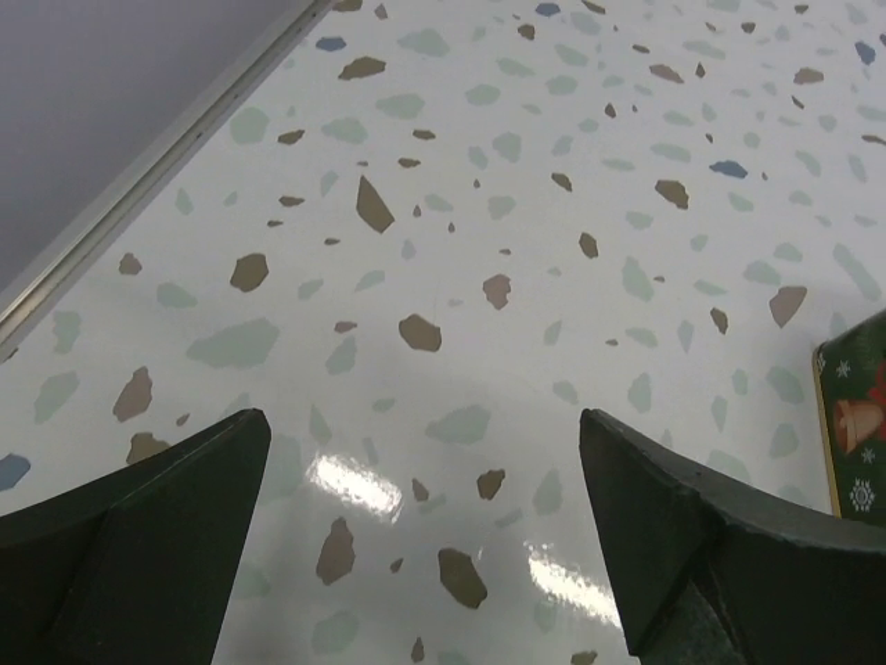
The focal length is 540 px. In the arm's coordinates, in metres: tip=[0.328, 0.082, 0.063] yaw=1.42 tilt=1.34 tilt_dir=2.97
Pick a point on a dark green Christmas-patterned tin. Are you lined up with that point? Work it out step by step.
Dark green Christmas-patterned tin: at (850, 360)
Going straight down, the gripper lands at: (418, 473)
Gap right in the picture ~ 0.167 m
Gap up in the picture ~ 0.041 m
Picture right, in the arm's axes = (cos(yaw), sin(yaw)) = (cos(1.42), sin(1.42)) = (0.150, 0.989)
Picture up, in the arm's axes = (-sin(yaw), cos(yaw)) = (-0.989, 0.150)
Move = gap right * picture right + gap up * picture up = 0.167 * (0.150, 0.989) + 0.041 * (-0.989, 0.150) = (-0.015, 0.171) m
Target = tip + move = (0.328, 0.082) + (-0.015, 0.171) = (0.313, 0.253) m
Distance to move = sqrt((-0.015)**2 + 0.171**2) = 0.172 m
Lined up (within 0.02 m)? 0.172 >= 0.02, so no
